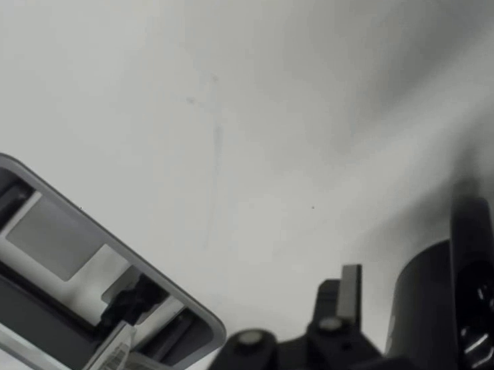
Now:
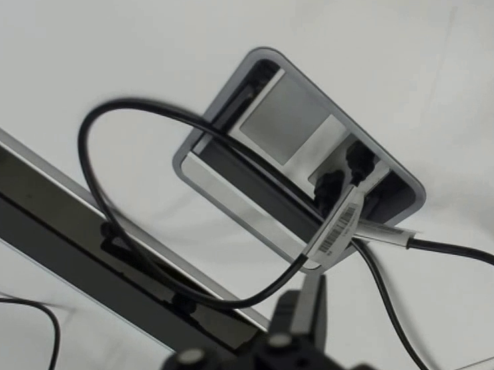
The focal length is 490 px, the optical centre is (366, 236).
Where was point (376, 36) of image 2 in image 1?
[135, 151]
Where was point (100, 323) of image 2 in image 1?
out of view
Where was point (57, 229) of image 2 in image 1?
out of view
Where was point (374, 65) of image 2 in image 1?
[139, 183]
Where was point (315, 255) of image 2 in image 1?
out of view
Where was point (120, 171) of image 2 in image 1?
out of view
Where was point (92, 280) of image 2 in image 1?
out of view
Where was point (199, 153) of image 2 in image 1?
out of view
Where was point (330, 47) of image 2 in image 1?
[82, 159]
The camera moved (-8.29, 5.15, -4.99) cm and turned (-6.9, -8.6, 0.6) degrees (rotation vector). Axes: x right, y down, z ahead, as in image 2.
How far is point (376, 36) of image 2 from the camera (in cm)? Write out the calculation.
In image 1: (135, 151)
Lens distortion: small
Corrected for the turn = (135, 151) rotated by (6.9, 8.6, -0.6) degrees = (214, 97)
Parallax in x = 214 - 376 = -162 px
Pixels from centre = 214 - 366 = -152 px
Depth = (focal length * move right - pixels from centre * move ahead) / parallax = (490 * (-8.29) - (-152) * (-4.99)) / (-162) = (-4062.1 - 758.48) / (-162) = -4820.58 / (-162) = 29.8 cm
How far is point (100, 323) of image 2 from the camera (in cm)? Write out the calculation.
In image 1: out of view, so can't triangulate
Depth by eye ~ 63.4 cm
